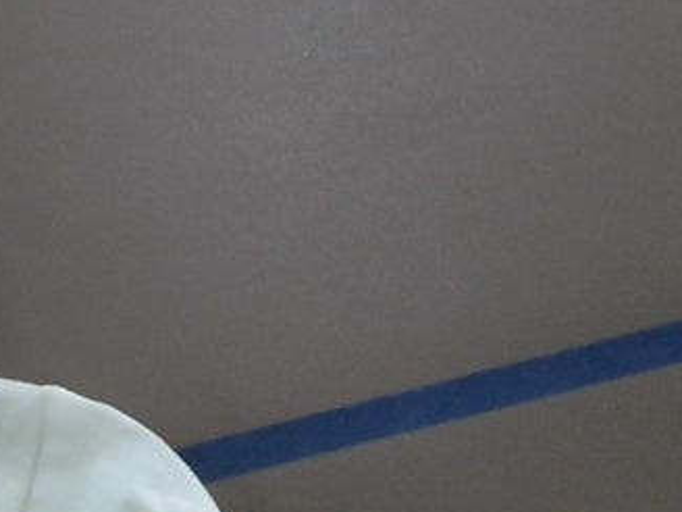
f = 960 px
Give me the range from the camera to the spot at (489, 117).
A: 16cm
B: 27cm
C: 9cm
B
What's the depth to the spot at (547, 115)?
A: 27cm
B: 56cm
A
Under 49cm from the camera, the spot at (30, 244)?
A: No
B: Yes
B
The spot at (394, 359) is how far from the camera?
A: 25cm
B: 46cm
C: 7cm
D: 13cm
A
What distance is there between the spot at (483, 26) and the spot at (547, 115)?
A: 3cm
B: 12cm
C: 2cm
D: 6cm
A
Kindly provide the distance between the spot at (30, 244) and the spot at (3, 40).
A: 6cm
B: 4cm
A
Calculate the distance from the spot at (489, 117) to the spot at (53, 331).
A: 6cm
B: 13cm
B
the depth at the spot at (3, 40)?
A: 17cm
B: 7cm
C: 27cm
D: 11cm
C
